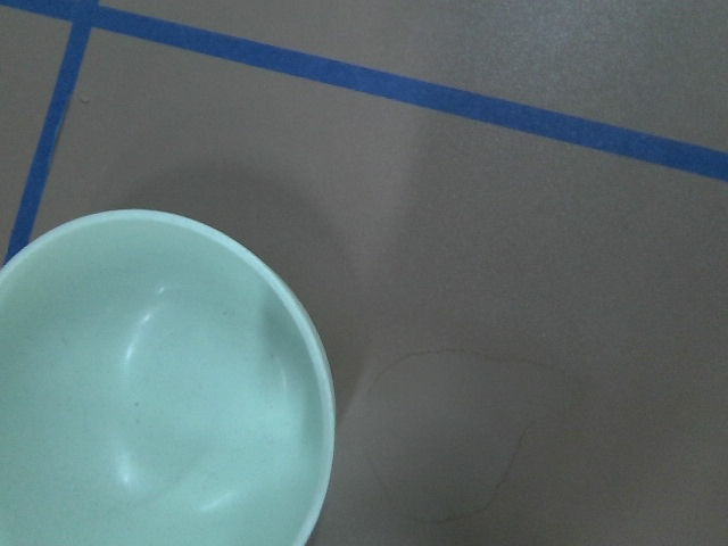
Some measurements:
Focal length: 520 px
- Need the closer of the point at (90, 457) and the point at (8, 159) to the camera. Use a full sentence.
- In this photo, of the point at (90, 457) and the point at (8, 159), the one closer to the camera is the point at (90, 457).
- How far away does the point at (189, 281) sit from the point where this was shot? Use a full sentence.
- The depth of the point at (189, 281) is 202 mm.
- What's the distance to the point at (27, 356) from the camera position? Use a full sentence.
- From the lens, the point at (27, 356) is about 190 mm away.
